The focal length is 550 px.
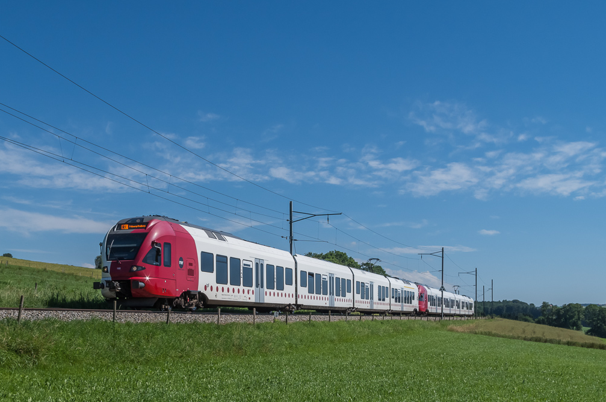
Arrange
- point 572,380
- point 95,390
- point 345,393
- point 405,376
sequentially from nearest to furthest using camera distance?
point 95,390 → point 345,393 → point 405,376 → point 572,380

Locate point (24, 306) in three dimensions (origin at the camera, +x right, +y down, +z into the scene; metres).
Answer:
(-11.67, 4.43, 23.61)

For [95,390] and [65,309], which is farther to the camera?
[65,309]

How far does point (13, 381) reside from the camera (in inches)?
544

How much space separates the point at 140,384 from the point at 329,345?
1691 centimetres

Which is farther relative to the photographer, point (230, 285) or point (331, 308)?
point (331, 308)

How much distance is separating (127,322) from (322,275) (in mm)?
22836

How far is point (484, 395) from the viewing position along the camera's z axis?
18498 millimetres

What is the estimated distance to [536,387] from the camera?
2160 centimetres

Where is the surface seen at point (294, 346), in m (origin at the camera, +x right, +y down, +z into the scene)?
(-0.42, 7.40, 28.27)

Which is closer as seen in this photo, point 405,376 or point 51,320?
point 51,320

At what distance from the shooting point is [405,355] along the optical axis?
99.1ft

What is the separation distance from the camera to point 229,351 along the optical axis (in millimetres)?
23453

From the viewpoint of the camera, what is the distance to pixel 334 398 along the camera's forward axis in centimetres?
1593

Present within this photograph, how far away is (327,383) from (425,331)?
118ft

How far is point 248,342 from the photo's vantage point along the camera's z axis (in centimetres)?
2508

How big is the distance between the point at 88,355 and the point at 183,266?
25.1 feet

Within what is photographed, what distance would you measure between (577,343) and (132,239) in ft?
183

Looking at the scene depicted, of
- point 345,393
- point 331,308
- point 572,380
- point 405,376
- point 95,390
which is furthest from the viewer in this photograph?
point 331,308

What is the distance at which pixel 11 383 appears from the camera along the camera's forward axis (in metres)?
13.6

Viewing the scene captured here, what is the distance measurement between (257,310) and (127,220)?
1472 centimetres

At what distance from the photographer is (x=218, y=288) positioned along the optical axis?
27450 mm

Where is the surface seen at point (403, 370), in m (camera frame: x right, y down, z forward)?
(4.26, 7.20, 23.40)
